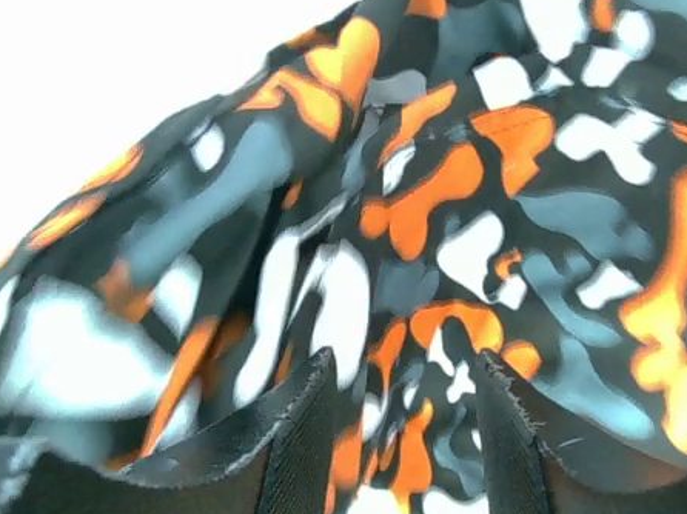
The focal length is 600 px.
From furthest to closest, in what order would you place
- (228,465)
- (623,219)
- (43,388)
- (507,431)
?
(623,219) > (43,388) > (507,431) > (228,465)

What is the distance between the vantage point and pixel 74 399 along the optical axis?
13.2 cm

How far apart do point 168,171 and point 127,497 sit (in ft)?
0.354

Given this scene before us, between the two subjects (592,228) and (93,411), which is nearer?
(93,411)

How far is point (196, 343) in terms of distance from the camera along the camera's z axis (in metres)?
0.143

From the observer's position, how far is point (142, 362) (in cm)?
13.9

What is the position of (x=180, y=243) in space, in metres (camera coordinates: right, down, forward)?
(-0.037, -0.003, 0.140)

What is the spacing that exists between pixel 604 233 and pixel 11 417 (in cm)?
16.6

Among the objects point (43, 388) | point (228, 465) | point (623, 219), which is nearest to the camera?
point (228, 465)

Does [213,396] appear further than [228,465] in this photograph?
Yes

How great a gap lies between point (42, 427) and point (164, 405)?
0.024 meters

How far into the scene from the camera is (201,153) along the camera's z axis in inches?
5.63

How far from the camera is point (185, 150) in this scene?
14.3 cm

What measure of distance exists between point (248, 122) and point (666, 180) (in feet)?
0.399

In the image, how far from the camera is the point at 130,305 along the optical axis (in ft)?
0.449

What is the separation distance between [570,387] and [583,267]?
4.1 centimetres

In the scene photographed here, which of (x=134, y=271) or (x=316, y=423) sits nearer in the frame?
(x=316, y=423)

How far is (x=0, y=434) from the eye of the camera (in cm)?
12.5

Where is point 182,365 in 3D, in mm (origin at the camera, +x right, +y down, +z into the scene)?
(-37, 25, 141)

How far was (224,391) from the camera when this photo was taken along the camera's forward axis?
146 millimetres

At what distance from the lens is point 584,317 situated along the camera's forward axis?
0.192m

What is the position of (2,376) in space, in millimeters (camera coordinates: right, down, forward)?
(-69, 24, 126)
